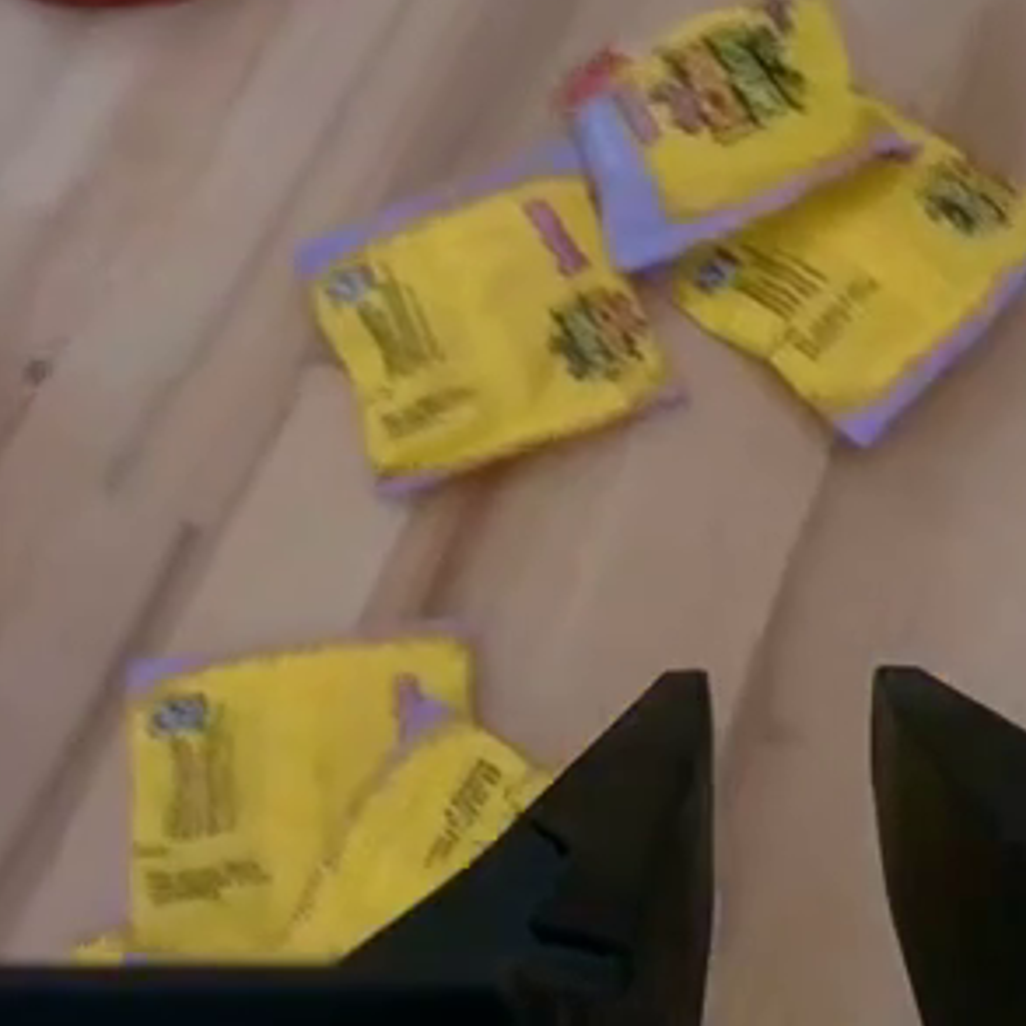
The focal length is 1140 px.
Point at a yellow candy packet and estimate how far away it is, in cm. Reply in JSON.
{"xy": [870, 278], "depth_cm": 27.4}
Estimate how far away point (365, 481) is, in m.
0.283
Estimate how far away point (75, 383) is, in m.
0.301
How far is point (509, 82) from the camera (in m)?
0.318
